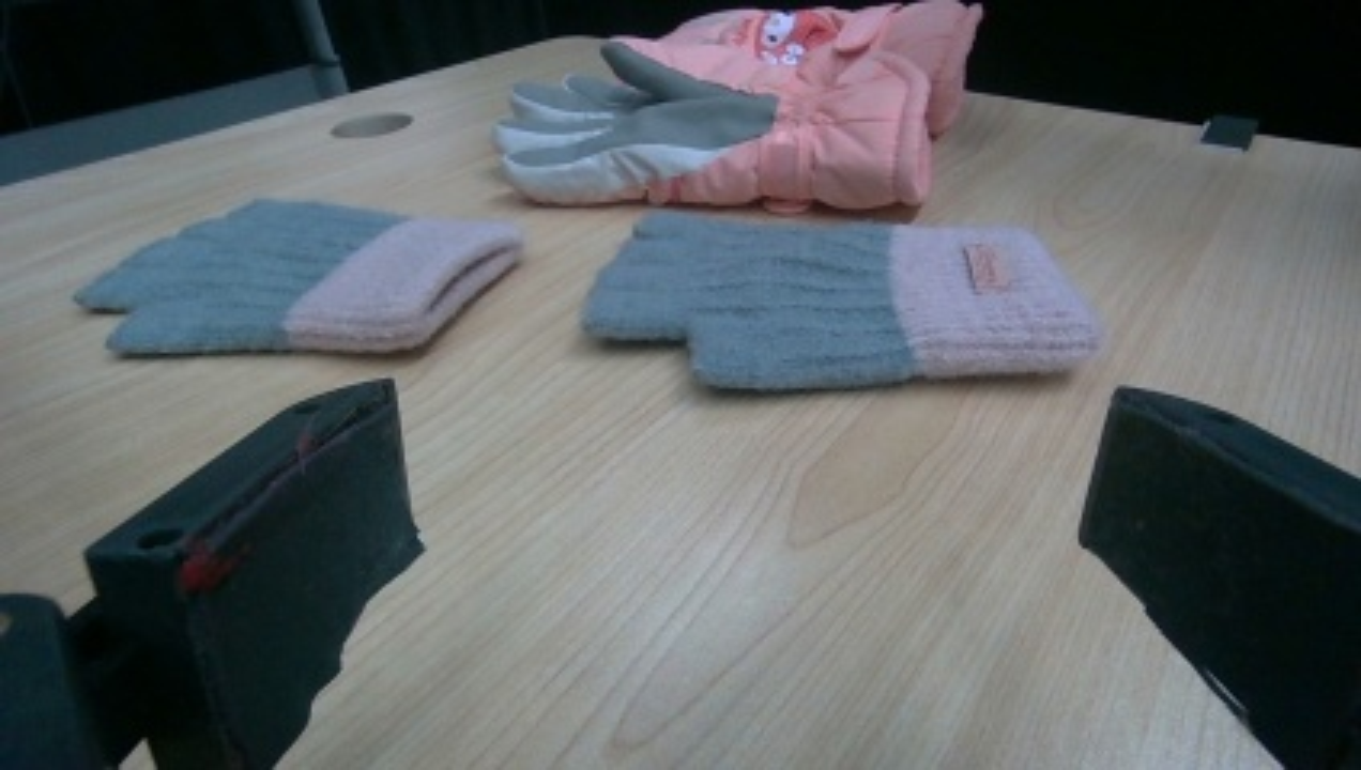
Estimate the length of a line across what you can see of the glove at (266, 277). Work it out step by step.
Actual span: about 15.8 cm
Edge pixels: (97, 280), (502, 275)
Span in pixels = sqrt((502 - 97)^2 + (280 - 275)^2) = 405 px
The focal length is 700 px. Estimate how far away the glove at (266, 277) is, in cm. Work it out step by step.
Distance from the camera = focal length * actual span / span in pixels = 700 * 15.8 / 405 = 27.3 cm
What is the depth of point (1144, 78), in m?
0.444
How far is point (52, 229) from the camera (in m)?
0.331
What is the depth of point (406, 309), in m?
0.223
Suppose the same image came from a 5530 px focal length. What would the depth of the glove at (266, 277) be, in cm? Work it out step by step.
Distance from the camera = focal length * actual span / span in pixels = 5530 * 15.8 / 405 = 215.7 cm
